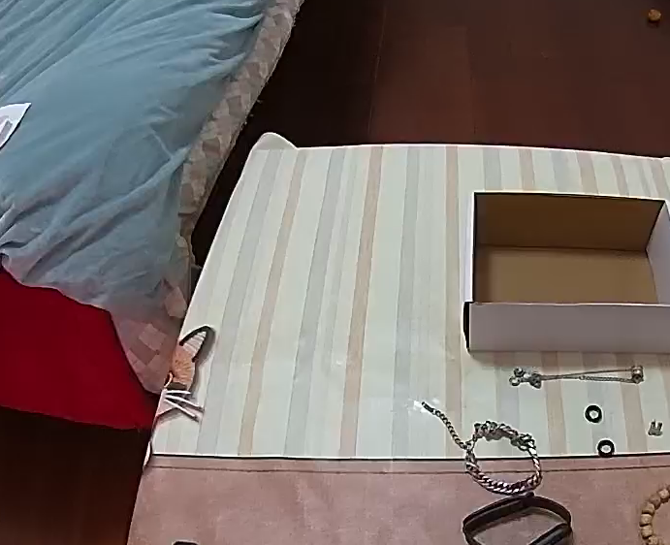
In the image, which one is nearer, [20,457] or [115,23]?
[115,23]

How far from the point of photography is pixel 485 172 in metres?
0.613

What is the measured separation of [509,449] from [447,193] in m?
0.281

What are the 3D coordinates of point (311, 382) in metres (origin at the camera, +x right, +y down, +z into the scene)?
(-0.020, 0.091, 0.491)

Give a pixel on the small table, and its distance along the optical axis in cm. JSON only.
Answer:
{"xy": [359, 259], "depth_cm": 56.5}

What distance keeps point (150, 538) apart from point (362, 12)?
70.26 inches

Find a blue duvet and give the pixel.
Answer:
(0,104)

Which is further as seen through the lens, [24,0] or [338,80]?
[338,80]

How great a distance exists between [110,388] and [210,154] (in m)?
0.325

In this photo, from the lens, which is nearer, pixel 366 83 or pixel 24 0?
pixel 24 0

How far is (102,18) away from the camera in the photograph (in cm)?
77.8

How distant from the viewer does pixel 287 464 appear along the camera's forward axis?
44.8cm

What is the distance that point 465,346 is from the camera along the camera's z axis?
48.5 cm

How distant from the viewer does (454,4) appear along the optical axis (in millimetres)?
1805

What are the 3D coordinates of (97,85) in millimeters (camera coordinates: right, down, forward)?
(-267, -210, 600)

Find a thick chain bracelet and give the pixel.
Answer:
(504, 458)

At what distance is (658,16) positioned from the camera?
5.278 ft

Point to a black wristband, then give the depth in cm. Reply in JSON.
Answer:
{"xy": [519, 532], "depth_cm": 37.8}

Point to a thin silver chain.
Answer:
[577,375]

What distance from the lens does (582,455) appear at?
0.404 m

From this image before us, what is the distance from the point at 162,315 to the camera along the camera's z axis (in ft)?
2.112

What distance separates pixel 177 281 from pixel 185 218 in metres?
0.091
